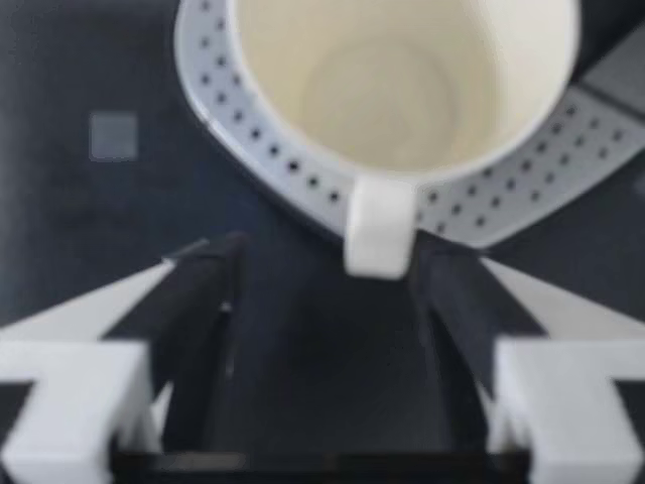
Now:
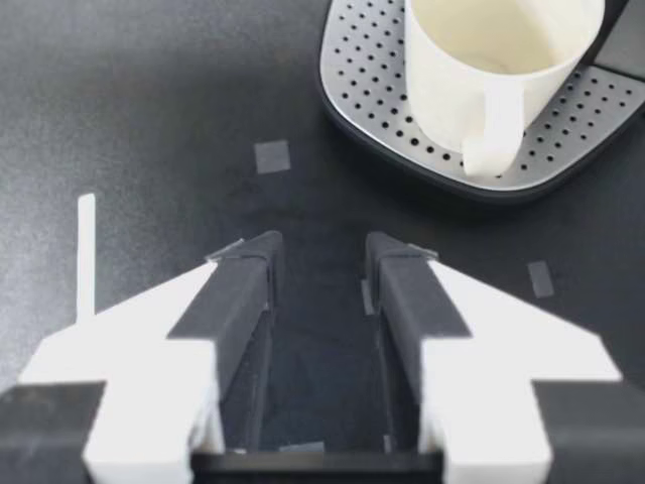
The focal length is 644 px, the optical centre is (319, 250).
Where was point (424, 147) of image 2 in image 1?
[306, 178]
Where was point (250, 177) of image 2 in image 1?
[82, 163]
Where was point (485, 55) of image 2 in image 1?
[422, 43]
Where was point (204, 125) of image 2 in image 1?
[24, 73]
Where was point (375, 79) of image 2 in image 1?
hidden
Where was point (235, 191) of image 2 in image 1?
[56, 179]
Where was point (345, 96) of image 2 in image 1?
[208, 75]
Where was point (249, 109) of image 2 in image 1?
[91, 57]
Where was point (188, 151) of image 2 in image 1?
out of view
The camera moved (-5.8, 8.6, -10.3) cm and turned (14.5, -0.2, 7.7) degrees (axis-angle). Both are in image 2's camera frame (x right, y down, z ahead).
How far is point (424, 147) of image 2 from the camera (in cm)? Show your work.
Match in image 1: (306, 178)
Lens distortion: small
With the camera's turn undone = (306, 178) rotated by (-14.5, 0.2, -7.7) degrees = (310, 344)
Disparity in y = 344 - 147 = 197 px
Pixels from centre = 344 - 250 = 94 px
Depth = (focal length * move down - pixels from centre * move ahead) / disparity = (644 * 8.6 - 94 * (-10.3)) / 197 = (5538.4 - (-968.2)) / 197 = 6506.6 / 197 = 33.0 cm
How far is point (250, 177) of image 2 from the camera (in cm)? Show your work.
Match in image 1: (82, 163)
Lens distortion: small
With the camera's turn undone = (82, 163) rotated by (-14.5, 0.2, -7.7) degrees = (85, 359)
Disparity in y = 359 - 177 = 182 px
Pixels from centre = 359 - 250 = 109 px
Depth = (focal length * move down - pixels from centre * move ahead) / disparity = (644 * 8.6 - 109 * (-10.3)) / 182 = (5538.4 - (-1122.7)) / 182 = 6661.1 / 182 = 36.6 cm
